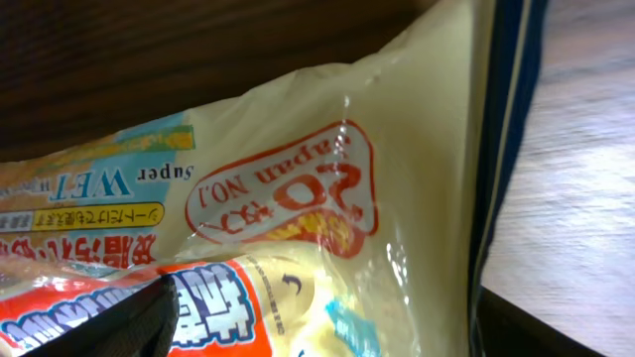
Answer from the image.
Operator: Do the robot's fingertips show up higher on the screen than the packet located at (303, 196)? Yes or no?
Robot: no
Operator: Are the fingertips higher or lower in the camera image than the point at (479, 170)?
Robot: lower
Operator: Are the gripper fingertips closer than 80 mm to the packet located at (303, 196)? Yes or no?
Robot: yes
